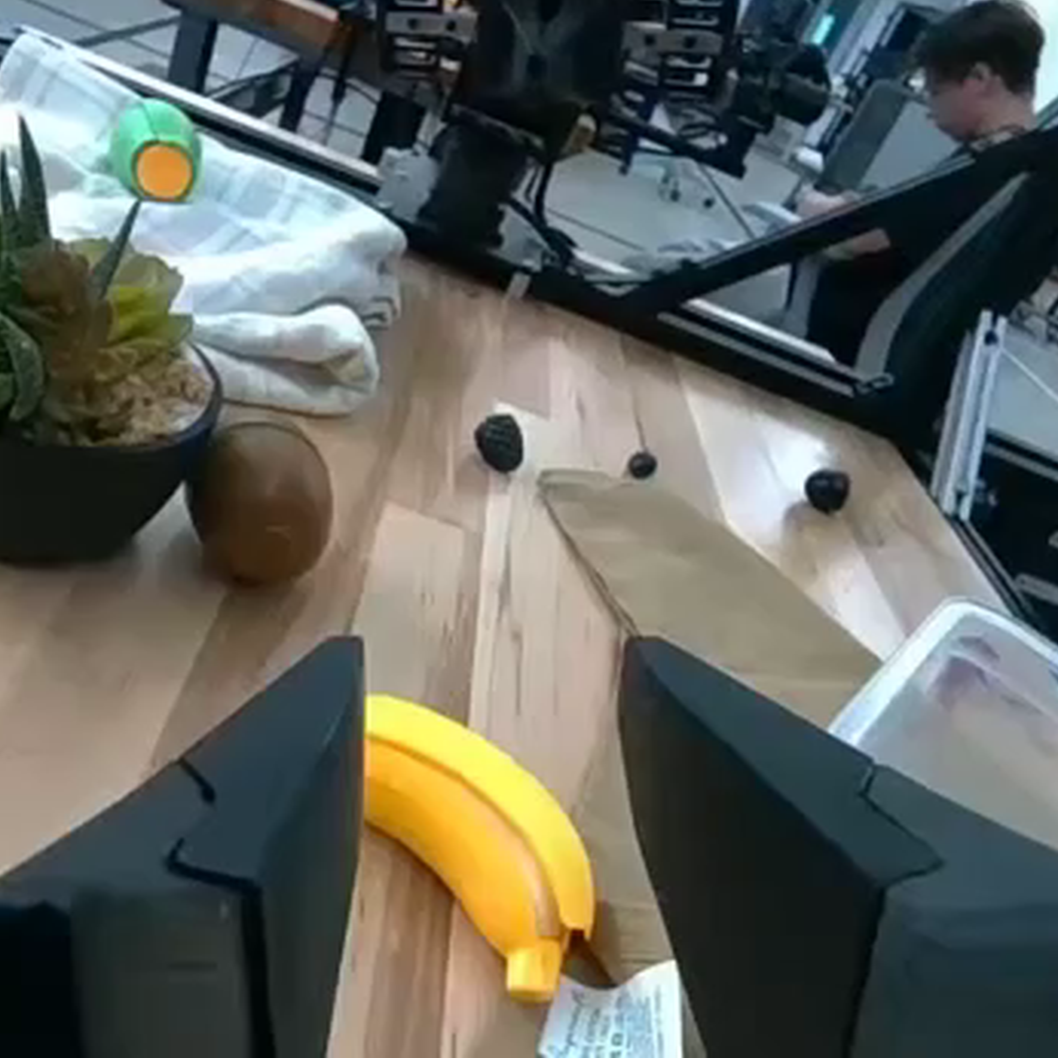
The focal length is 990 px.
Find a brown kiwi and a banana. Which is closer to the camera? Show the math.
Brown kiwi: at (261, 490), depth ~ 31.6 cm
Banana: at (457, 802), depth ~ 25.6 cm
Compare the depths: 25.6 < 31.6
Closer: banana
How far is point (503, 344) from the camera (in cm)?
62.2
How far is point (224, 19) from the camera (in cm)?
168.0
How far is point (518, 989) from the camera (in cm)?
23.6
